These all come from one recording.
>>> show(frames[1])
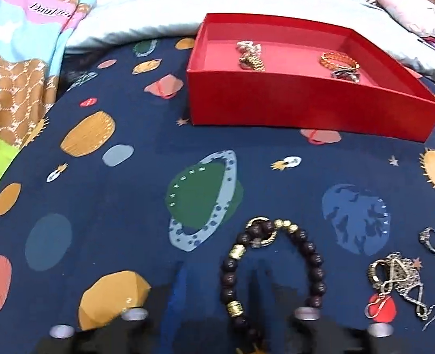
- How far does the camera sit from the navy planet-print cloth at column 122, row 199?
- 6.0 inches
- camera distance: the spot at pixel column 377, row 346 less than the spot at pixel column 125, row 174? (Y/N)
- Y
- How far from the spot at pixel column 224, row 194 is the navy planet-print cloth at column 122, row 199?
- 2.6 inches
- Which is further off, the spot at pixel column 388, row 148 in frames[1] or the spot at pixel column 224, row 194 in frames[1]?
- the spot at pixel column 388, row 148 in frames[1]
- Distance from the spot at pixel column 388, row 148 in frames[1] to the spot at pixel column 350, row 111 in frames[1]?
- 2.0 inches
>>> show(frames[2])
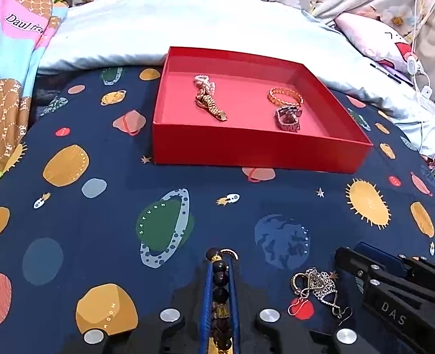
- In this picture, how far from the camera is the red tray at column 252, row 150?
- 9.4 inches
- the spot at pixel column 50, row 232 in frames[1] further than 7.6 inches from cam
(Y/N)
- N
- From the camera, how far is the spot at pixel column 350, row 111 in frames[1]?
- 7.1 inches
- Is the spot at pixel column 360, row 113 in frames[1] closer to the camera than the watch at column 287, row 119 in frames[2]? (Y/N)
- Y
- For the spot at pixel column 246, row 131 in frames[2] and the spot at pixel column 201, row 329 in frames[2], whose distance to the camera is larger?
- the spot at pixel column 246, row 131 in frames[2]
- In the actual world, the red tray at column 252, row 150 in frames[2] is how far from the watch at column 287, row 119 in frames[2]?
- 4.5 inches
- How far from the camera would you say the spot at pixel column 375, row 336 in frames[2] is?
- 5.8 inches
